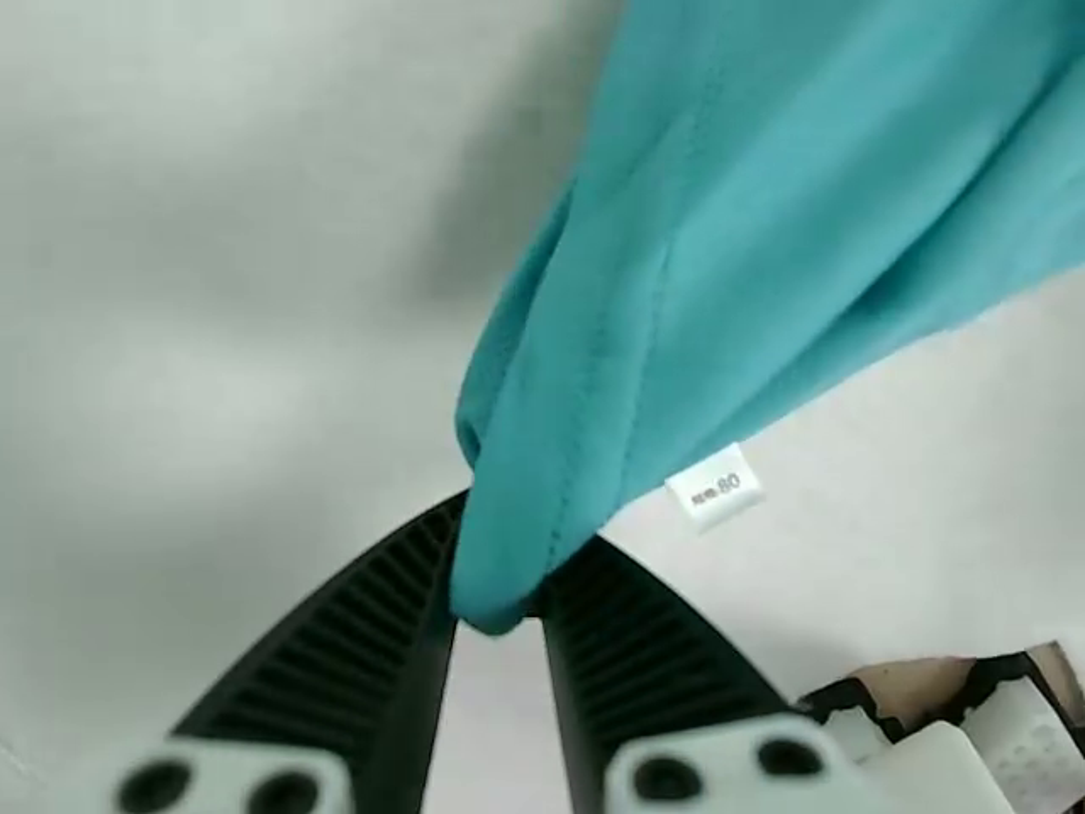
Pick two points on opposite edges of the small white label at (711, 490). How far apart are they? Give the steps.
Actual size ≈ 2.0 cm
Edges: (682, 506), (752, 468)
Size in pixels = √((752 − 682)² + (506 − 468)²) = 80 px
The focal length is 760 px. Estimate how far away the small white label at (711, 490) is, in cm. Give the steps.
Distance = focal length × actual size / size in pixels = 760 × 2.0 / 80 = 19.0 cm
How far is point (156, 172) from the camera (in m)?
0.147
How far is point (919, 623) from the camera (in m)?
0.231
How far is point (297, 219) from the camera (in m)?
0.154
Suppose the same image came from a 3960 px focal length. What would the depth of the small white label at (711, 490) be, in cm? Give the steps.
Distance = focal length × actual size / size in pixels = 3960 × 2.0 / 80 = 99.0 cm
